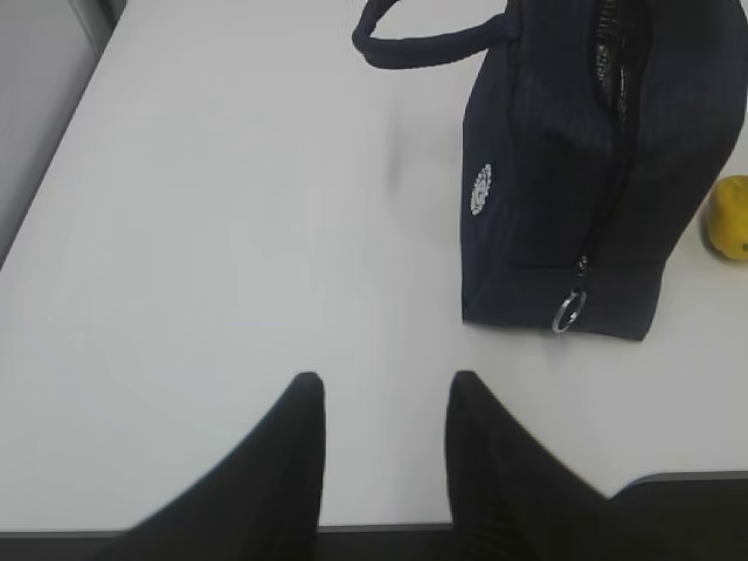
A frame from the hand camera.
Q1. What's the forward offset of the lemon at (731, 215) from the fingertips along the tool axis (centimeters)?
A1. Approximately 30.7 cm

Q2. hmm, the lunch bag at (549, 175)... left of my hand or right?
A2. Right

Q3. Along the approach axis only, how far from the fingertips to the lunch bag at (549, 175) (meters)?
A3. Approximately 0.200 m

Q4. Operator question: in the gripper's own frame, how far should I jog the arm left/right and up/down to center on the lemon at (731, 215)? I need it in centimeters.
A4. Right by 25.4 cm, then down by 4.4 cm

